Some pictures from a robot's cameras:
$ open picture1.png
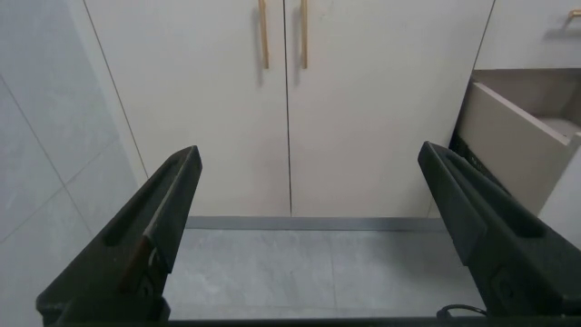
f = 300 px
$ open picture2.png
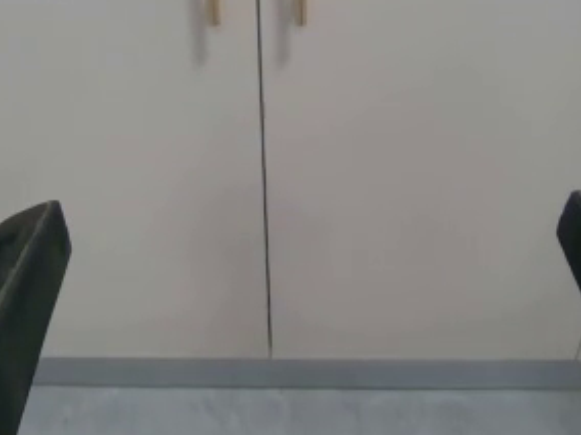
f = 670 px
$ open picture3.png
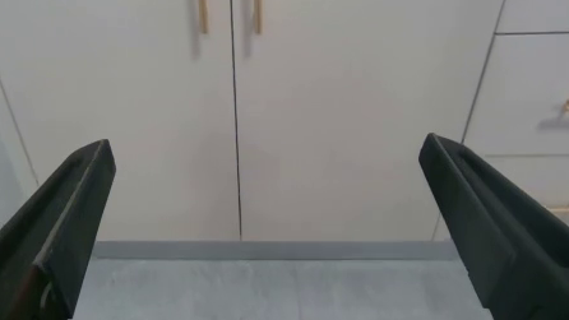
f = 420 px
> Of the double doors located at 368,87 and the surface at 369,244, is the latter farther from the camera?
yes
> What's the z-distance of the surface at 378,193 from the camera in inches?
around 33.9 inches
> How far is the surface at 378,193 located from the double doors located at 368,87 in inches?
around 9.4 inches
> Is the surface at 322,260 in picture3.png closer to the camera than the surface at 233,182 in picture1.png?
no
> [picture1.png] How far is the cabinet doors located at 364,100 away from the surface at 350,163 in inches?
around 7.2 inches
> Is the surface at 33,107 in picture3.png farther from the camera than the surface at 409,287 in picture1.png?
no
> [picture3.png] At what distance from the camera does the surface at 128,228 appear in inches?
around 34.9 inches
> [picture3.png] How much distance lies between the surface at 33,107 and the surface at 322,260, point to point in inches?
around 28.1 inches
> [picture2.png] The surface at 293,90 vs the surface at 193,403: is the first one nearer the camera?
yes
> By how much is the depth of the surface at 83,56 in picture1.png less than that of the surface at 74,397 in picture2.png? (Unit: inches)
14.4 inches
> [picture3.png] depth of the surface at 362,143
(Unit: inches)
around 31.1 inches
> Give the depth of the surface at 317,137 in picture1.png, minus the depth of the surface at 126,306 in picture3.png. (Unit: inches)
-5.6 inches
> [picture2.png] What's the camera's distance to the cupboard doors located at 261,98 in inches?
around 27.9 inches
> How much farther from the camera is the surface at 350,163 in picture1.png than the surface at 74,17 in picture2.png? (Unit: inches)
5.4 inches
